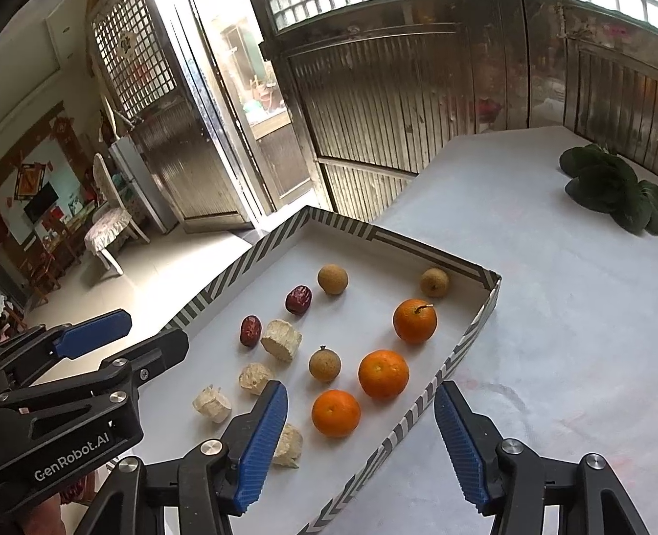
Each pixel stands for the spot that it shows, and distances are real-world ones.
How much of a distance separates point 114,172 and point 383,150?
2815 mm

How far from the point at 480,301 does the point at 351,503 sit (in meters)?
0.178

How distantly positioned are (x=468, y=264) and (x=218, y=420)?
0.748 ft

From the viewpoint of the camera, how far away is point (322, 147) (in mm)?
1050

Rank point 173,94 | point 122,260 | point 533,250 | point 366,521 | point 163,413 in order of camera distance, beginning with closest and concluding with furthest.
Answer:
1. point 366,521
2. point 163,413
3. point 533,250
4. point 173,94
5. point 122,260

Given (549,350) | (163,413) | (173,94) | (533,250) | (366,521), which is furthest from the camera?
(173,94)

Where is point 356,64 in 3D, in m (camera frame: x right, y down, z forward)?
(0.059, -0.560, 0.690)

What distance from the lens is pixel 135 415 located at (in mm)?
79

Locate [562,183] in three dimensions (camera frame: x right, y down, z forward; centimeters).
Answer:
(31.7, -13.1, 31.6)

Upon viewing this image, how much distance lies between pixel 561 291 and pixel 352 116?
0.806 metres

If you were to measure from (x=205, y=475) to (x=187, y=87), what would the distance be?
183.0 centimetres

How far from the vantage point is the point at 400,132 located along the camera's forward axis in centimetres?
75.4

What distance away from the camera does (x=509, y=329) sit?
0.661 ft

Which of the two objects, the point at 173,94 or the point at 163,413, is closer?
the point at 163,413

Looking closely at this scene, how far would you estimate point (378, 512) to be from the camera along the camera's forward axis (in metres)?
0.137

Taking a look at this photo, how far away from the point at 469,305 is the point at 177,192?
7.699 ft

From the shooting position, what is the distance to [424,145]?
722 millimetres

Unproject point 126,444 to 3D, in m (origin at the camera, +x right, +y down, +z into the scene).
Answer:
(-0.073, 0.057, 0.074)

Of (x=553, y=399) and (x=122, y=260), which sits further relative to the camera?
(x=122, y=260)

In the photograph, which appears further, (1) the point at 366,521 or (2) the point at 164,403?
(2) the point at 164,403

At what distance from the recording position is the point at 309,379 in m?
0.219

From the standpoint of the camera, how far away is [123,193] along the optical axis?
2410 millimetres

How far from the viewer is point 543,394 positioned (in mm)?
156
